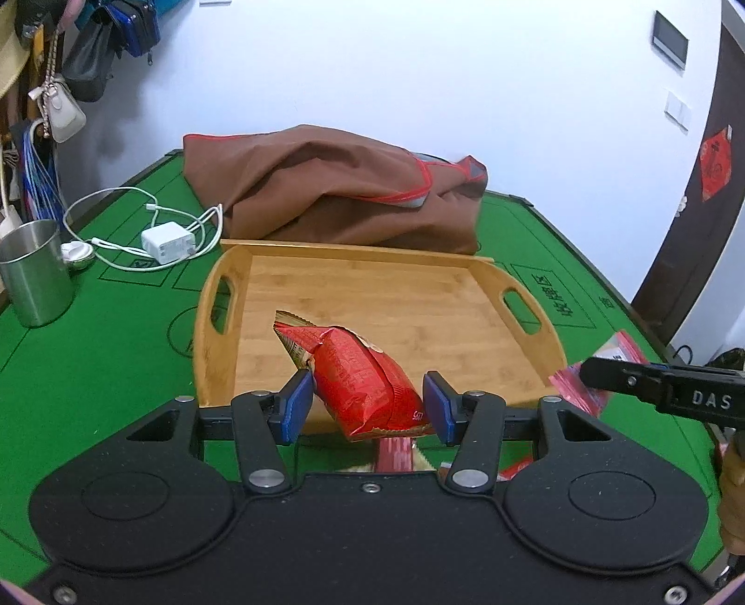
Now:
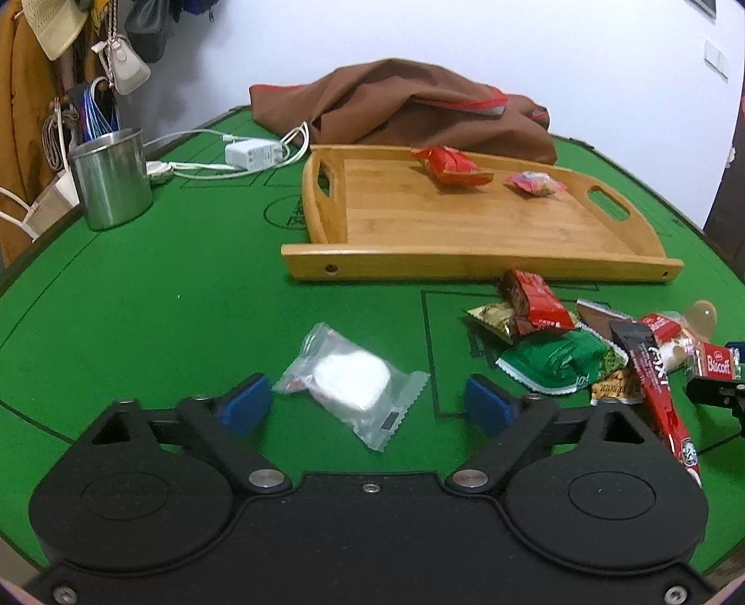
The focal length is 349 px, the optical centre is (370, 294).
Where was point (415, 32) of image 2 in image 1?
[357, 81]
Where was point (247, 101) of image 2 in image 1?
[184, 145]
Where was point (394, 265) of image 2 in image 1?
hidden
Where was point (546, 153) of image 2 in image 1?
[467, 243]
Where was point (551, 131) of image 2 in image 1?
[488, 190]
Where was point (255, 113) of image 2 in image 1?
[185, 168]
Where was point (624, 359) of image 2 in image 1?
hidden
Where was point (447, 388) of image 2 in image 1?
hidden
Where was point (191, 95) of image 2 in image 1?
[131, 133]
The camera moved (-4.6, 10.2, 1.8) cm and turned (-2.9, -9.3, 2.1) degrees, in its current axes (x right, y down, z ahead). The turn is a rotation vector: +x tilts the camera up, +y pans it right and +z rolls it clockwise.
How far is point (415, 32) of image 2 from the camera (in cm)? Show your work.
In image 1: (357, 81)
Lens distortion: too large to triangulate
Estimated depth: about 67.6 cm
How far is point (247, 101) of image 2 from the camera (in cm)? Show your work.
In image 1: (184, 145)
Lens distortion: too large to triangulate
Estimated depth: about 79.2 cm
